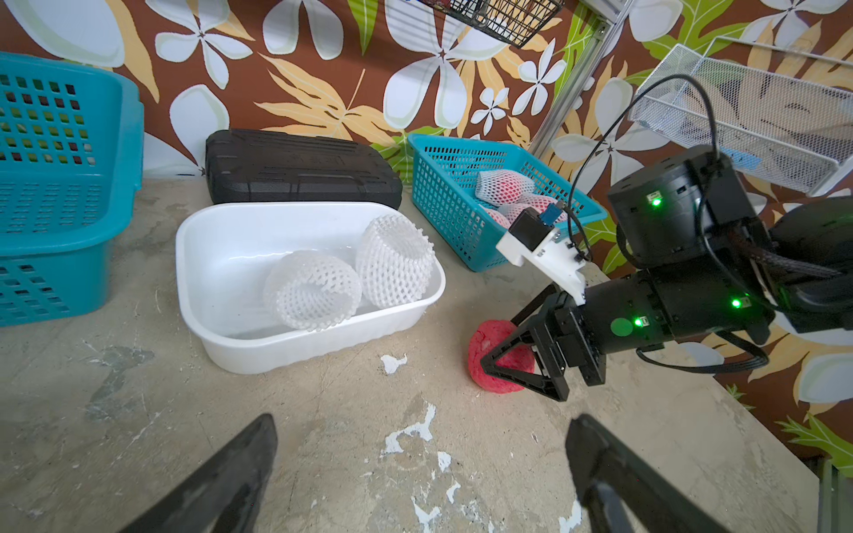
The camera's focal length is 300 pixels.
In this picture, the white tub @ x=300, y=350 is left of the gripper or right?
left

Give the along-axis distance from the fingertip plane to the white tub @ x=300, y=350. Measure in cm. Round it. Number only.
14

